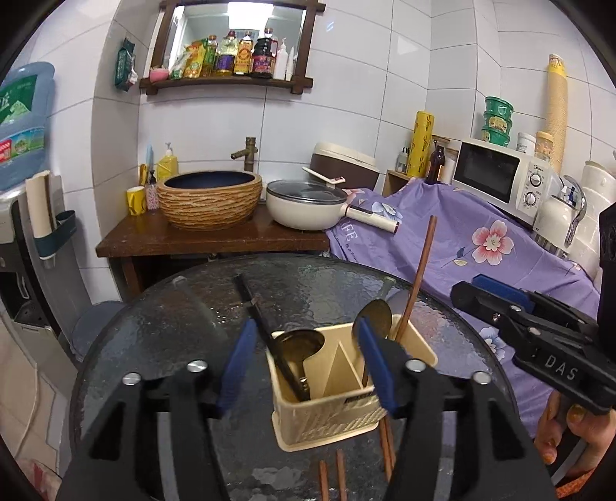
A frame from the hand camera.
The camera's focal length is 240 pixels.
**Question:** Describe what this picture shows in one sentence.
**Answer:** A gripper reaches toward a cream utensil holder with ladles and chopsticks on a dark round table in a white-tiled kitchen, with a basin, a lidded pan and a microwave behind it.

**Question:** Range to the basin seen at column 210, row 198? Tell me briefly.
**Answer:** That's 621 millimetres.

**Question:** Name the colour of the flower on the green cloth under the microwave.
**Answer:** The cloth is purple; its large flower is pink.

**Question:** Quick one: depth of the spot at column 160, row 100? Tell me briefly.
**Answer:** Around 713 millimetres.

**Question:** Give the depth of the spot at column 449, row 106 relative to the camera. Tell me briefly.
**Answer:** The spot at column 449, row 106 sits about 878 millimetres away.

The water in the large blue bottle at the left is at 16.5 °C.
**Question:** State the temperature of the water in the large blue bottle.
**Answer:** 16.5 °C

